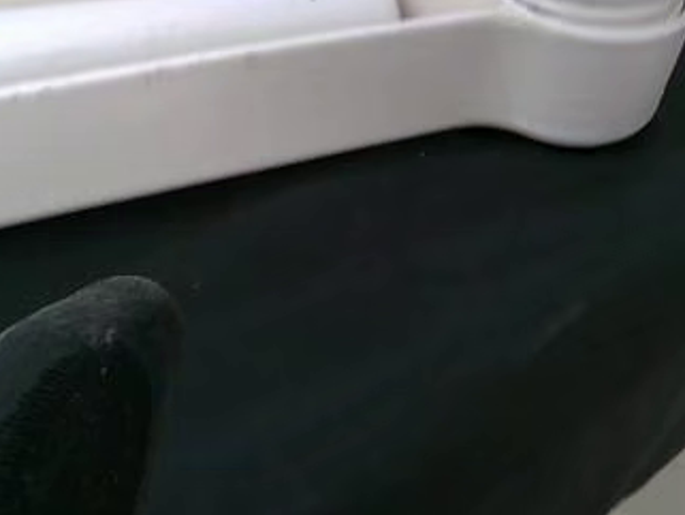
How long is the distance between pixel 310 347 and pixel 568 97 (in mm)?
86

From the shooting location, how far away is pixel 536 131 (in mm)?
213

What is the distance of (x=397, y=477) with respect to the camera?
6.76 inches

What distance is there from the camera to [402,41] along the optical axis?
185mm

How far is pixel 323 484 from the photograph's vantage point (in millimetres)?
165

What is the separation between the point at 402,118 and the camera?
0.664ft

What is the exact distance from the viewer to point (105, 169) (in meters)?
0.184

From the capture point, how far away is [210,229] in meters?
0.199

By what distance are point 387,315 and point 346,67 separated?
5.5cm

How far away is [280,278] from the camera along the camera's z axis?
192 mm

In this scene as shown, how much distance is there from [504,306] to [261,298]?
5.4 centimetres

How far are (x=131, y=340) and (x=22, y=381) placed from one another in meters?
0.012

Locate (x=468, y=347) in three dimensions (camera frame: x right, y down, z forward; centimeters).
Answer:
(2.8, 1.9, 18.6)

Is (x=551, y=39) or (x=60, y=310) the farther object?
(x=551, y=39)

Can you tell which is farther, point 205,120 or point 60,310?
point 205,120

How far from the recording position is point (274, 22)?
199 millimetres

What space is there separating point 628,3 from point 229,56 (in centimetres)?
8.9

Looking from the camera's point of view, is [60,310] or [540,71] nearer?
[60,310]

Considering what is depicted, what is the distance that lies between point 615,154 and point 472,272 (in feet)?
0.192

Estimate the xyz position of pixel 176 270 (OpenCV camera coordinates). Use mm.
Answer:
(-36, 3, 191)

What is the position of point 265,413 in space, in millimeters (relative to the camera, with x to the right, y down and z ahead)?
(-15, 30, 171)

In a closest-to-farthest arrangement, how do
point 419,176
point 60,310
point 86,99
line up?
point 60,310 < point 86,99 < point 419,176

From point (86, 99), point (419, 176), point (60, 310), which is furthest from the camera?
point (419, 176)
